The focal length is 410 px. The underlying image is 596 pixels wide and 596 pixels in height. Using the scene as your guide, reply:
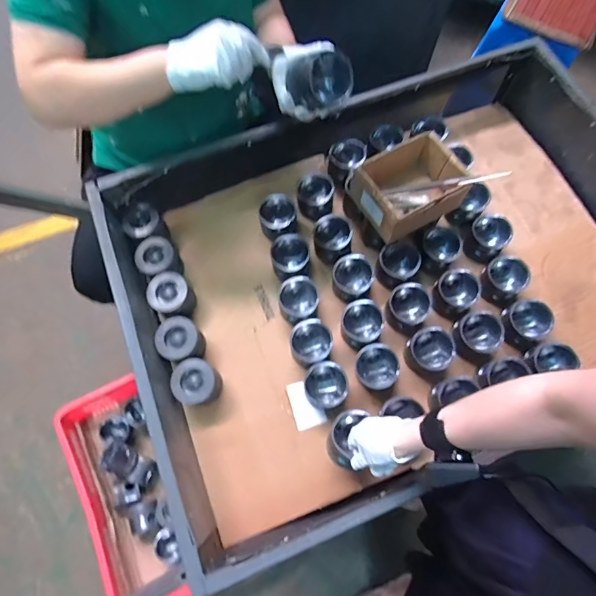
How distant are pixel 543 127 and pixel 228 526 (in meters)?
1.12

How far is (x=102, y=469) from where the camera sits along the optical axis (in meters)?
1.19

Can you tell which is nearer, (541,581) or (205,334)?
(541,581)

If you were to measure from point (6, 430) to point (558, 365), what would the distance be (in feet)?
5.11

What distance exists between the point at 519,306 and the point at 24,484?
1453mm

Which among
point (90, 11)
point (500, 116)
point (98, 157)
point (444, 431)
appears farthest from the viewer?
point (500, 116)

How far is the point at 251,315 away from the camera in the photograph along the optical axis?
0.89 m

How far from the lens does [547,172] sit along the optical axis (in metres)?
0.97

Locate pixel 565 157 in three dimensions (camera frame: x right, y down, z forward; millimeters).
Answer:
(628, -329, 954)

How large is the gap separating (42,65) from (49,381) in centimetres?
110.8

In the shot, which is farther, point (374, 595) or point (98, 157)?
point (374, 595)

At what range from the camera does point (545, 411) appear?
407mm

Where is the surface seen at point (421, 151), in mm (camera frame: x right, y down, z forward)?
(256, -302, 840)

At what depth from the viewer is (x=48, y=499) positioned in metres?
1.24

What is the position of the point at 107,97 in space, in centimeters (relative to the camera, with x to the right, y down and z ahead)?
(-29.1, -30.7, 62.2)

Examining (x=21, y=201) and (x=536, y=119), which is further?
(x=536, y=119)

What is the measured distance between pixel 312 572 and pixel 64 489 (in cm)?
80.2

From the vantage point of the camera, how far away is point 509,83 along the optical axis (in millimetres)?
974

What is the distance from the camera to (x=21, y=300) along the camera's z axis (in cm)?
165.3

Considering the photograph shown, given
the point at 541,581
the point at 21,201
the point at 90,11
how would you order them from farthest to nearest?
the point at 21,201 → the point at 90,11 → the point at 541,581

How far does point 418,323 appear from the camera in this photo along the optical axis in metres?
0.82

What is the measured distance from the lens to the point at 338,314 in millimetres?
887

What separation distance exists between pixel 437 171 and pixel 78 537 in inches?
55.39
